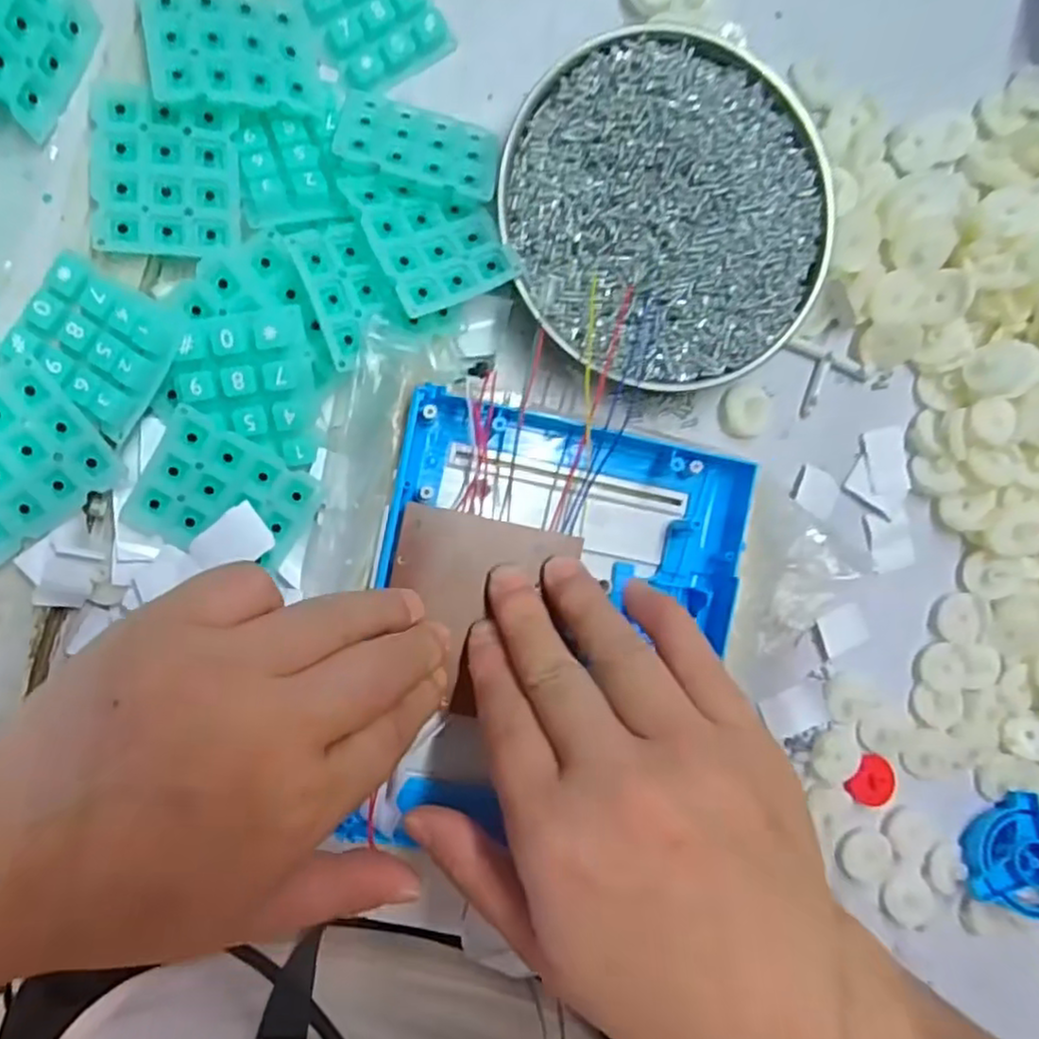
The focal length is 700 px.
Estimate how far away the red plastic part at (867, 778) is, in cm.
32.1
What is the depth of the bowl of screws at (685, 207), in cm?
27.8
